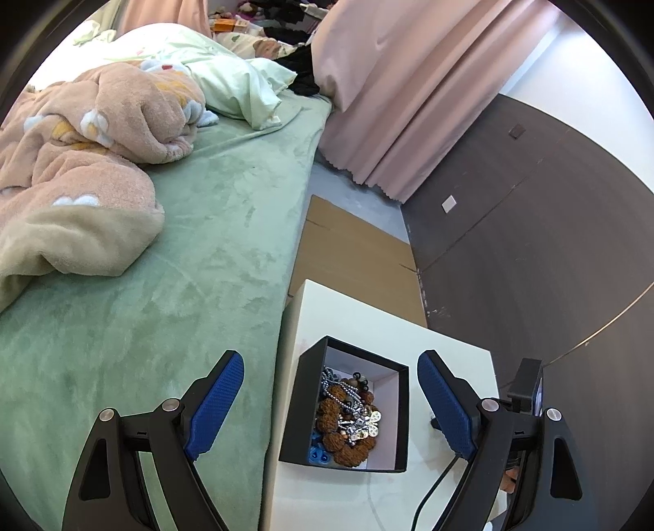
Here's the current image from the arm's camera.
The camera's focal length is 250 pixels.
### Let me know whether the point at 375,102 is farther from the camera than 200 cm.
No

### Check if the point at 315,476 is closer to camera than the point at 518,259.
Yes

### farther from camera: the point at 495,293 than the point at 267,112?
Yes

